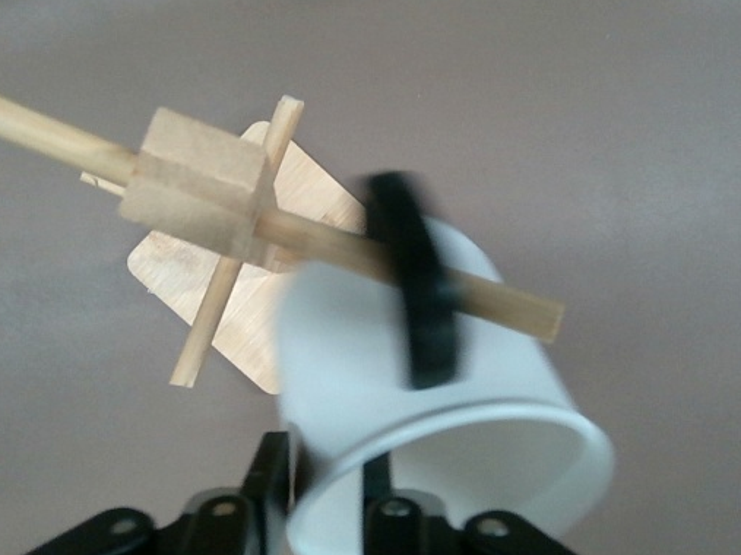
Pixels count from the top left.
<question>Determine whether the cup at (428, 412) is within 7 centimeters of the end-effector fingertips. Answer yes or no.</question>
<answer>Yes.</answer>
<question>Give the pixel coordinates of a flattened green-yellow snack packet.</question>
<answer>This photo doesn't show any flattened green-yellow snack packet.</answer>
